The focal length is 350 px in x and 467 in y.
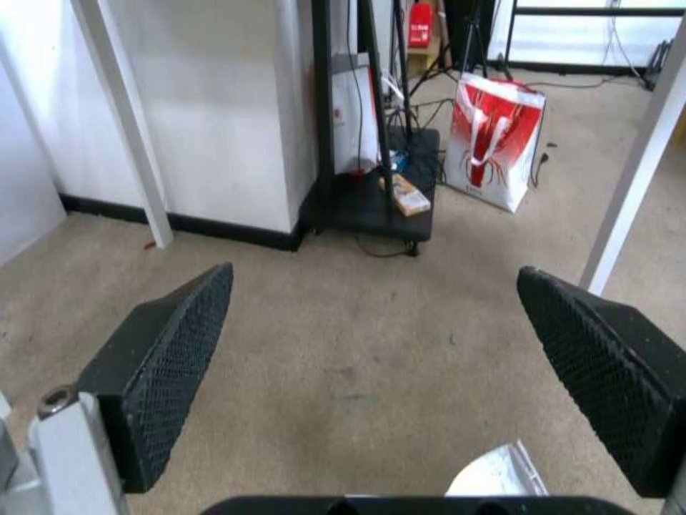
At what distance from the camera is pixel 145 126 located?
103.4 cm

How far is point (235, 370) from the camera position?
2.628 ft

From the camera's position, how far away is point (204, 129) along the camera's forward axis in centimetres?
99.0

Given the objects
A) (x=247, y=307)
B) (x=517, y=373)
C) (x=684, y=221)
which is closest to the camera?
(x=517, y=373)

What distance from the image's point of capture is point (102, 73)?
86.9cm

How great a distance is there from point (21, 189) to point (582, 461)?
1627 mm

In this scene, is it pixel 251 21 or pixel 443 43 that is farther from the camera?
pixel 443 43

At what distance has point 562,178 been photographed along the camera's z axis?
141.1 centimetres

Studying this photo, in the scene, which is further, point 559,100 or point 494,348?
point 559,100

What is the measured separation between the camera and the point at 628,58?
2338 millimetres

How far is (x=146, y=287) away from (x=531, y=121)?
48.94 inches

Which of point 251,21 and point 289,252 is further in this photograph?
point 289,252

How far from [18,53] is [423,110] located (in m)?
1.674

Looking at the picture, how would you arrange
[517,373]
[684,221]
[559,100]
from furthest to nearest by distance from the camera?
[559,100], [684,221], [517,373]

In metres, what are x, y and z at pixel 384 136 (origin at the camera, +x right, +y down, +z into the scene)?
(0.116, -0.264, 0.991)

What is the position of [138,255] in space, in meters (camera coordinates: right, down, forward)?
(-0.655, -0.010, 1.102)

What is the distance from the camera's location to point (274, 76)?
0.871m

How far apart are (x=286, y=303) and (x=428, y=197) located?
0.544m

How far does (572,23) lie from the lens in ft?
7.661

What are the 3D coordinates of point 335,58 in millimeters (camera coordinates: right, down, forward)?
(-27, -500, 1141)

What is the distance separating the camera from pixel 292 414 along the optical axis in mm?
724

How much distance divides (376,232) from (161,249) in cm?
69.2

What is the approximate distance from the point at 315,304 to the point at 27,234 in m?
1.010
